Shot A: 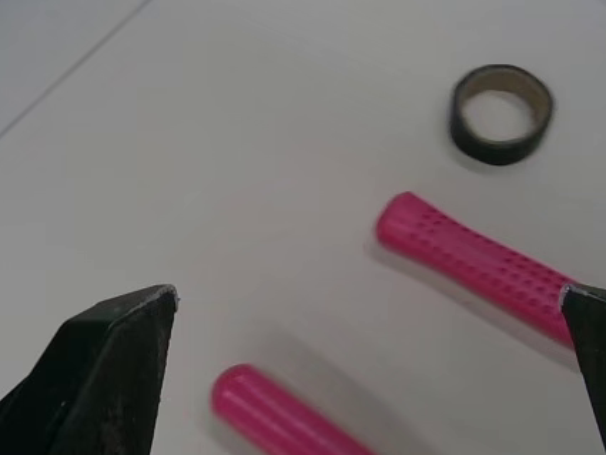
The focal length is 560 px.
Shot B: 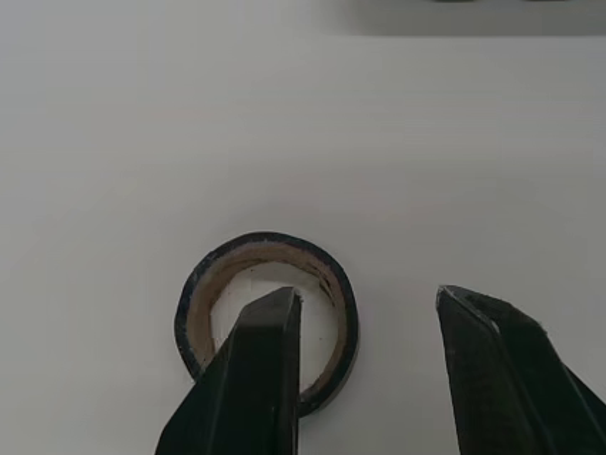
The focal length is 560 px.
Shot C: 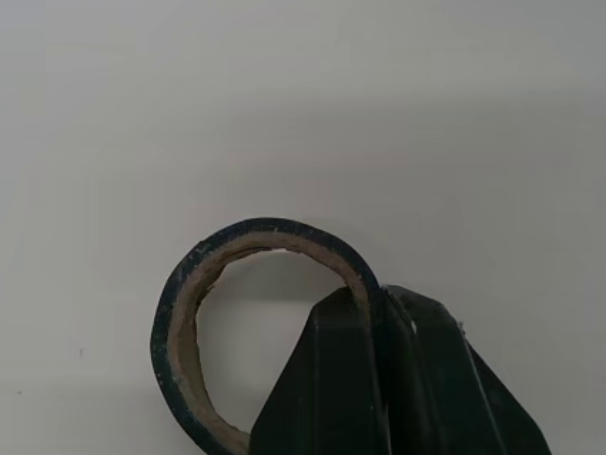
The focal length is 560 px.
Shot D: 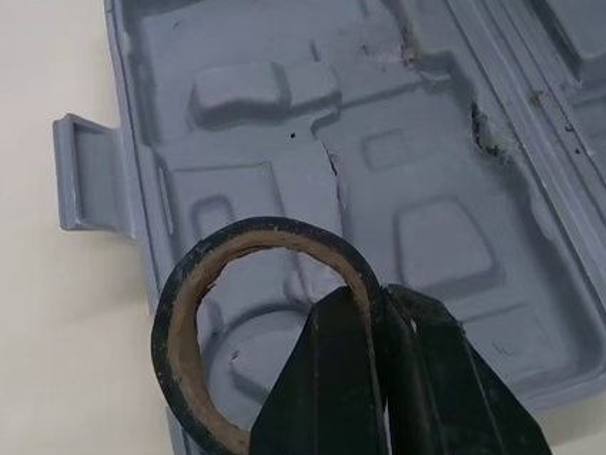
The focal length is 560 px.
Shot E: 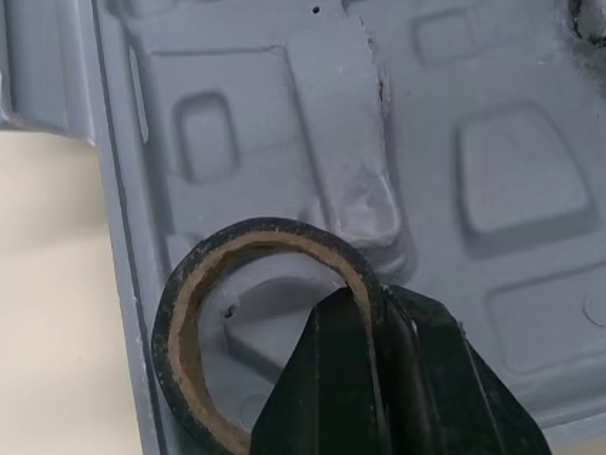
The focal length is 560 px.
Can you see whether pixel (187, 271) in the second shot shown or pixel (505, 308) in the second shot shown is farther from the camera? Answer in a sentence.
Between pixel (187, 271) in the second shot shown and pixel (505, 308) in the second shot shown, the one lying at greater depth is pixel (187, 271) in the second shot shown.
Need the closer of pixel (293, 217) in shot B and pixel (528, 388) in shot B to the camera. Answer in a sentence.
Measured from the camera, the closer of pixel (293, 217) in shot B and pixel (528, 388) in shot B is pixel (528, 388) in shot B.
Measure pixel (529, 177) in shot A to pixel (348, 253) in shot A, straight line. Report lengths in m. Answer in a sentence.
Pixel (348, 253) in shot A lies at a distance from pixel (529, 177) in shot A of about 0.077 m.
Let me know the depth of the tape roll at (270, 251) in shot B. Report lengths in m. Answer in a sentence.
The picture puts the tape roll at (270, 251) in shot B at a depth of 0.131 m.
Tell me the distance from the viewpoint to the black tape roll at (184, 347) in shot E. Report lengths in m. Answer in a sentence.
The distance between the lens and the black tape roll at (184, 347) in shot E is 0.092 m.
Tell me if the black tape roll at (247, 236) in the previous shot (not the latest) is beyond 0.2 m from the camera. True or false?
False.
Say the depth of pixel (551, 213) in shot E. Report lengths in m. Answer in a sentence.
Measured from the camera, pixel (551, 213) in shot E is 0.118 m away.
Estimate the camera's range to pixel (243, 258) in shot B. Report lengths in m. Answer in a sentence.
Seen from the camera, pixel (243, 258) in shot B lies at a depth of 0.131 m.
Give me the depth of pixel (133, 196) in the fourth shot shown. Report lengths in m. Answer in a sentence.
The picture puts pixel (133, 196) in the fourth shot shown at a depth of 0.173 m.
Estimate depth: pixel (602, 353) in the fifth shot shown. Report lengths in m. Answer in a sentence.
Pixel (602, 353) in the fifth shot shown lies at roughly 0.108 m from the camera.
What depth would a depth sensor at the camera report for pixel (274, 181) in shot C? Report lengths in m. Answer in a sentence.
Relative to the camera, pixel (274, 181) in shot C sits at a depth of 0.110 m.
